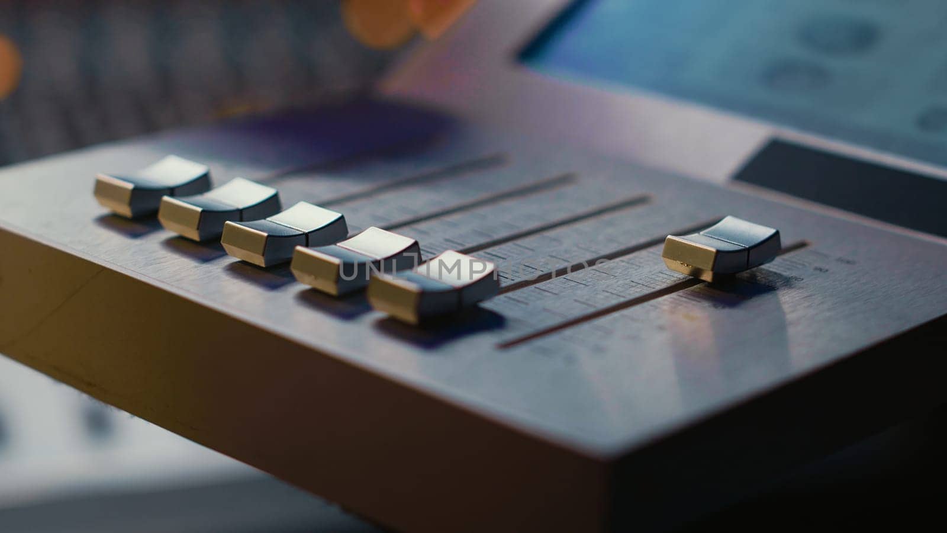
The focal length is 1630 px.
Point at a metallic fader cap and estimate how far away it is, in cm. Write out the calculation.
Position in the image: (434, 288)
Opposite edges: (369, 301), (495, 276)
Size in the image = √((495 − 369)² + (301 − 276)²) = 128 px
True size ≈ 2.1 cm
Distance from the camera = focal length × true size / size in the image = 1630 × 2.1 / 128 = 26.7 cm
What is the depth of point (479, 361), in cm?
25.1
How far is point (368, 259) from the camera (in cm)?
27.5
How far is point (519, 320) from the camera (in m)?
0.268
